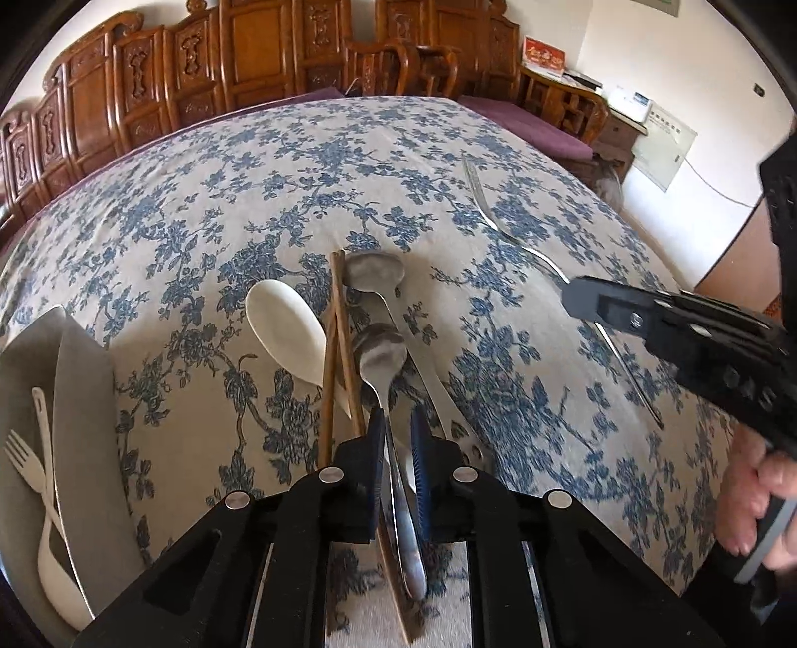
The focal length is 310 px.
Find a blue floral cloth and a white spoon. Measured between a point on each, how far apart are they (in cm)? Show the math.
Blue floral cloth: at (153, 252), depth: about 19.2 cm
White spoon: at (283, 322), depth: about 15.3 cm
Difference across the image: about 16.2 cm
Depth difference = 19.2 - 15.3 = 3.9 cm
Distance = sqrt(difference across the image^2 + depth difference^2) = sqrt(16.2^2 + 3.9^2) = 16.7 cm
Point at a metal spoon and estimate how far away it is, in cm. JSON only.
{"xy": [383, 352], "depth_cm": 15.7}
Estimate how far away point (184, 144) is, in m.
0.325
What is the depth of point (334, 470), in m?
0.077
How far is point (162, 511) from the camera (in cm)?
10.1
